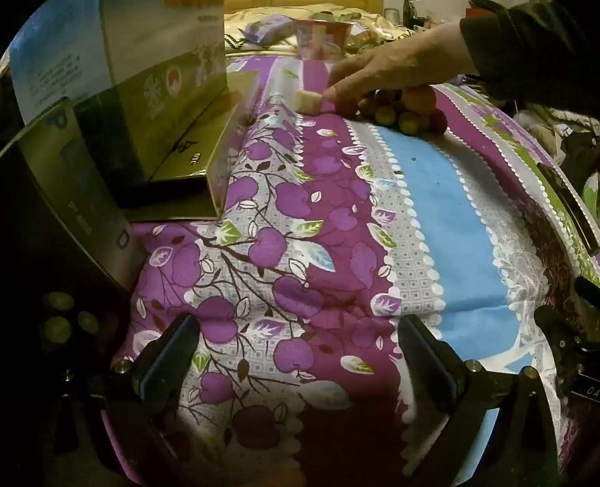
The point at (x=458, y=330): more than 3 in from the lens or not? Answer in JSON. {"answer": true}
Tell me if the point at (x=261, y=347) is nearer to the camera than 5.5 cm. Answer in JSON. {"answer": false}
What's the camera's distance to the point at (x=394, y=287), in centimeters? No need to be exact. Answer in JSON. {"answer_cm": 11}
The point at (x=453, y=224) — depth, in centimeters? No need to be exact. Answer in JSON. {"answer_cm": 14}
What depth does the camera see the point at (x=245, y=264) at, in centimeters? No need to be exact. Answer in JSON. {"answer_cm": 10}
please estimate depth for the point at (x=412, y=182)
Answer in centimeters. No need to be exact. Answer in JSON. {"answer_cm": 16}
